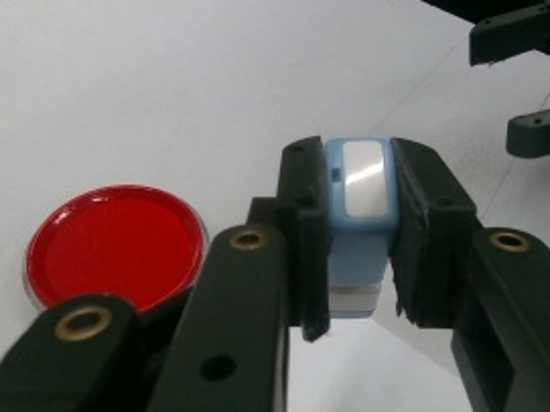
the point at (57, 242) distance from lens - 8.3 in
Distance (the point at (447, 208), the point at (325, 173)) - 1.2 in
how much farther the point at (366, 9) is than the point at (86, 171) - 6.5 in
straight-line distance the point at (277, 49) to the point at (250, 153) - 4.8 in
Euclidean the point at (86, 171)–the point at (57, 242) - 2.2 in
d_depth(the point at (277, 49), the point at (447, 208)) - 10.8 in
